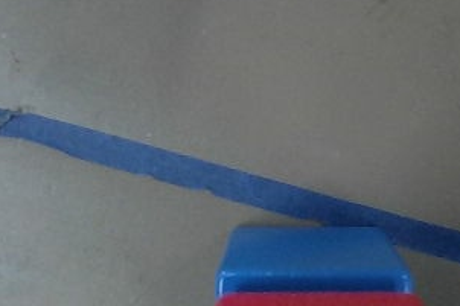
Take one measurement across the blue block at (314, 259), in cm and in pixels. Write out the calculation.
Real size ≈ 4.8 cm
Edges: (222, 262), (401, 257)
Size in pixels = √((401 - 222)² + (262 - 257)²) = 179 px
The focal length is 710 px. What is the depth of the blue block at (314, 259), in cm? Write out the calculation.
Depth = focal length × real size / size in pixels = 710 × 4.8 / 179 = 19.0 cm
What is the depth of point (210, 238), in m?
0.226
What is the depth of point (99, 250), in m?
0.228
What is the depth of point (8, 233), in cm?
22.7
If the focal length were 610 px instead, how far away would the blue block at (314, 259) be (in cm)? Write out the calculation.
Depth = focal length × real size / size in pixels = 610 × 4.8 / 179 = 16.4 cm
